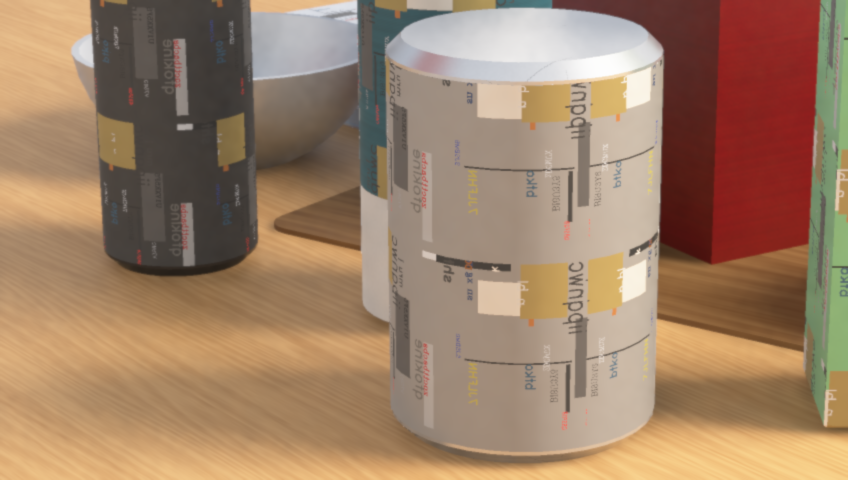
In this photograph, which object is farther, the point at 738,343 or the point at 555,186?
the point at 738,343

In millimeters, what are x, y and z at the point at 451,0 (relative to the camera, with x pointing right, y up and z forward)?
(8, 71, 645)

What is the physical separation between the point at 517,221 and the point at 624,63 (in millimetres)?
49

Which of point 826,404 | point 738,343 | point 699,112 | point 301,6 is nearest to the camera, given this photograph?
point 826,404

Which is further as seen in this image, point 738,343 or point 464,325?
point 738,343

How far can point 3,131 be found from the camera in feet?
3.008

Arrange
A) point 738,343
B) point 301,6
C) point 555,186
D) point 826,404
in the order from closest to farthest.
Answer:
1. point 555,186
2. point 826,404
3. point 738,343
4. point 301,6

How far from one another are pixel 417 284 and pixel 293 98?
0.829ft

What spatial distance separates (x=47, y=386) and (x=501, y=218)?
161 mm

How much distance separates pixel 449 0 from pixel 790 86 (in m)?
0.147

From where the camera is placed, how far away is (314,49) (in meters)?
0.914

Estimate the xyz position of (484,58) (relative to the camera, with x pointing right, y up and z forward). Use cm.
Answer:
(1.5, 4.6, 55.7)

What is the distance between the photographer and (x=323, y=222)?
78.5 centimetres

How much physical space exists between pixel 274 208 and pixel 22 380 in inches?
7.18

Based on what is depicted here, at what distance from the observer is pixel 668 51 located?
2.420ft

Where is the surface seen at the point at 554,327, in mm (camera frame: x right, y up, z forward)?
(34, -23, 571)

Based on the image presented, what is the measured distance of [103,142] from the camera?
0.731m

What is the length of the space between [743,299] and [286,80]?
0.206 meters

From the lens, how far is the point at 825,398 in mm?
599

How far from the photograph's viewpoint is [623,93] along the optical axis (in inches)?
22.05

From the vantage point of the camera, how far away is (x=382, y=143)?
66.9 cm

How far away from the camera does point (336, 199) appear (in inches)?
31.98

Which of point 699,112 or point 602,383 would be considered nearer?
point 602,383
